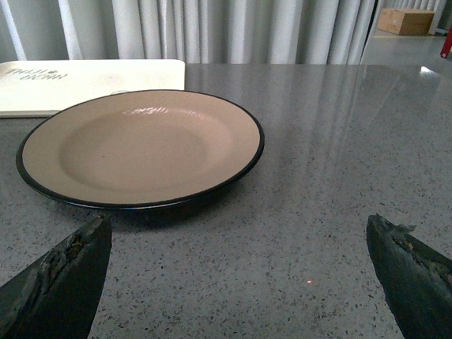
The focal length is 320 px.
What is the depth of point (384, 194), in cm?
30.2
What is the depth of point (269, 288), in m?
0.210
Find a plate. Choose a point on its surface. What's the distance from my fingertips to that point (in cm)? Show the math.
Where the fingertips would meet: pixel (231, 223), depth ≈ 10.0 cm
Plate: pixel (151, 148), depth ≈ 33.9 cm
Ahead = object depth − fingertip depth = 33.9 − 10.0 = 23.9 cm
Right of the fingertips ≈ -6.7 cm
Down from the fingertips ≈ -2.7 cm
Straight-line distance = √(ahead² + right² + down²) = √(23.9² + (-6.7)² + (-2.7)²) = 25.0 cm
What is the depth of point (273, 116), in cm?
46.2
